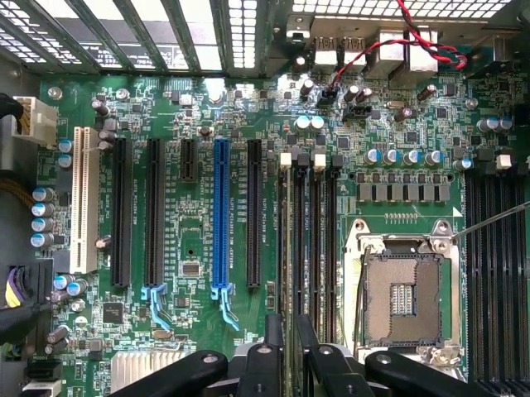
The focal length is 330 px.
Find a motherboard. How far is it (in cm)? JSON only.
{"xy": [216, 204], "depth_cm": 19.9}
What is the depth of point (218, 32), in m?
0.16
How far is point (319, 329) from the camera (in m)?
0.20
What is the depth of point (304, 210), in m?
0.21
